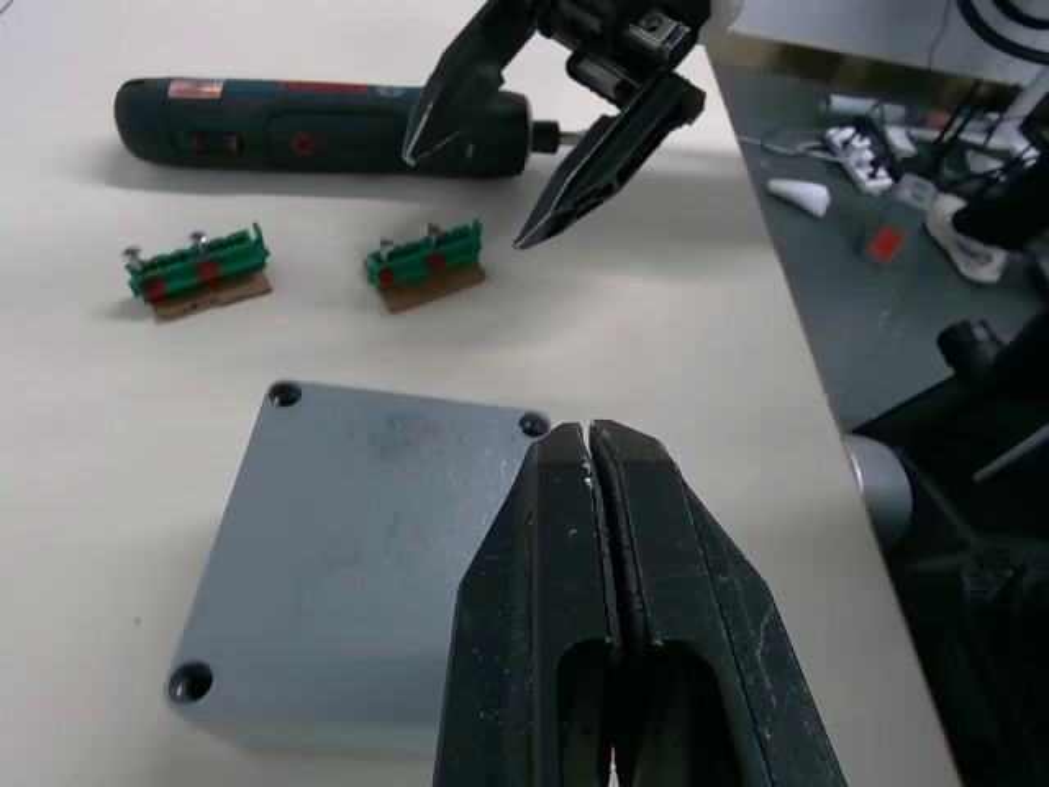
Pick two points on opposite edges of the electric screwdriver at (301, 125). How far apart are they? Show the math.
Physical size ≈ 18.2 cm
Endpoints: (114, 120), (558, 134)
Size in the image = sqrt((558 - 114)^2 + (134 - 120)^2) = 444 px
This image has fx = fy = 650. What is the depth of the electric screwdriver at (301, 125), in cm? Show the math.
Depth = focal length * physical size / size in the image = 650 * 18.2 / 444 = 26.6 cm
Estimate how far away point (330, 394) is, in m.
0.157
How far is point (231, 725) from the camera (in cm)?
12.4
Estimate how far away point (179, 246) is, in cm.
24.9
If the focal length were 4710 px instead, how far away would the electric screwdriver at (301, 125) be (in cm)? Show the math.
Depth = focal length * physical size / size in the image = 4710 * 18.2 / 444 = 193.1 cm
